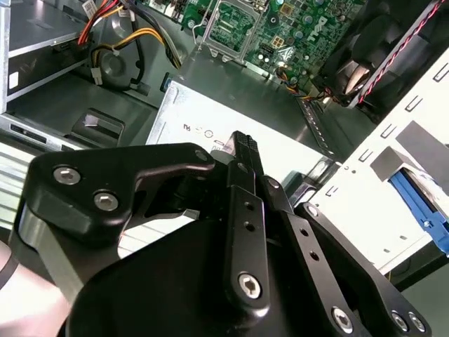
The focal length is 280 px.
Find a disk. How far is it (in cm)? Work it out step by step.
Location: (417, 204)
Edges: (416, 219), (434, 205)
Apparent size = √((434 − 416)² + (219 − 205)²) = 23 px
Actual size ≈ 2.4 cm
Distance = focal length × actual size ÷ apparent size = 280 × 2.4 ÷ 23 = 29.2 cm
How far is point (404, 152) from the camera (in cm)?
37.5
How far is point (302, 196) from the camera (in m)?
0.226
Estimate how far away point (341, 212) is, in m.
0.456
